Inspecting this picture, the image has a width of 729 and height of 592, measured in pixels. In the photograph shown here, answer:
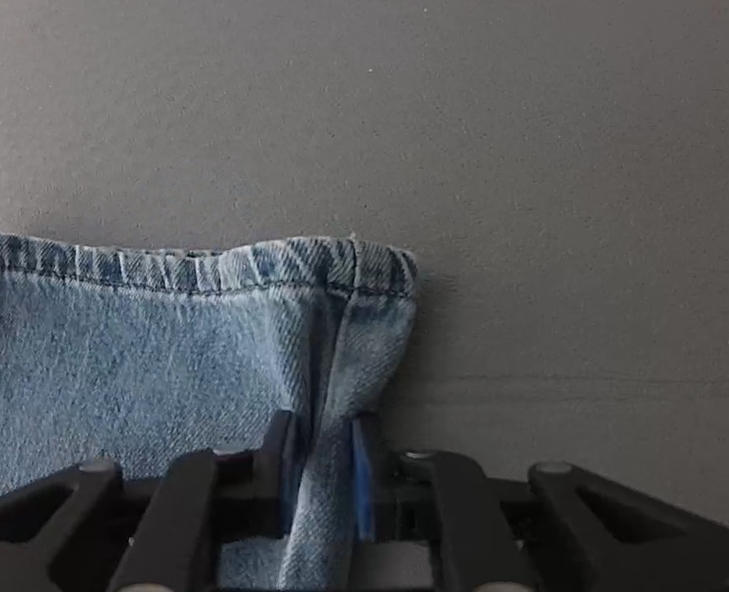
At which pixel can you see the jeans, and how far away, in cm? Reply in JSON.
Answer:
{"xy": [120, 345], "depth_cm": 16.6}

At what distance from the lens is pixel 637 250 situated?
0.154 m

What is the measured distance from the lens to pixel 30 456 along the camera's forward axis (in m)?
0.160

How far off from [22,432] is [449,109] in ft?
0.554

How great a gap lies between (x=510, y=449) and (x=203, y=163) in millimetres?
137

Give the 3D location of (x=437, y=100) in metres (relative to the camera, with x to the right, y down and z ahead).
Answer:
(0.024, -0.063, 0.187)

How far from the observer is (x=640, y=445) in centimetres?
13.6

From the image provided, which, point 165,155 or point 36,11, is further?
point 36,11

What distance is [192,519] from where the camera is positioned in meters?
0.072

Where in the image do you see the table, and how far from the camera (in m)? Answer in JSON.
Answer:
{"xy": [480, 98], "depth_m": 0.184}

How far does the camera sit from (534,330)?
6.04 inches

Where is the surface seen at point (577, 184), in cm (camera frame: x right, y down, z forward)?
(6.2, -3.2, 16.5)

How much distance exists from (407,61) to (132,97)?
11.2 centimetres

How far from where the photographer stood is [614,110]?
17.1 cm

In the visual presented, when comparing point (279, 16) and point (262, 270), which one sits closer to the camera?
point (262, 270)

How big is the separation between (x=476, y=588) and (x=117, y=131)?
0.216 m

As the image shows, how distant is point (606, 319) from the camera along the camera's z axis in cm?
15.0

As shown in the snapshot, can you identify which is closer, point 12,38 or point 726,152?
point 726,152

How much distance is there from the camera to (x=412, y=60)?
196 millimetres
